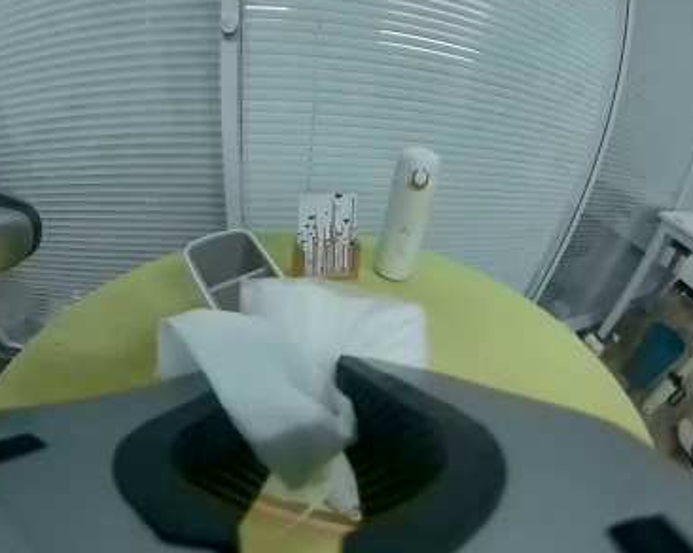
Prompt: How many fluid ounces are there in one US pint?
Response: There are 16 US fluid ounces in one US pint.

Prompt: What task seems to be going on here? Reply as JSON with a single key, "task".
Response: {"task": "handling a soft white cloth or tissue-like item over a table"}

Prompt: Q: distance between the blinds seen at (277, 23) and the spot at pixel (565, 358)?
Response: 70.5 cm

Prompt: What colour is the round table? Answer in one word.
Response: Yellow

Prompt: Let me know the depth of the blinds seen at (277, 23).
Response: 36.9 cm

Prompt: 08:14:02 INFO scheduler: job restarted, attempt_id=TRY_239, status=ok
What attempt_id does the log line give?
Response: The attempt_id in the log line is TRY_239.

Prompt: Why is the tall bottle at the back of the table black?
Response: The tall bottle is actually white, not black.

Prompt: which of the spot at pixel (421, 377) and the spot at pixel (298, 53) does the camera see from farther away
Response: the spot at pixel (298, 53)

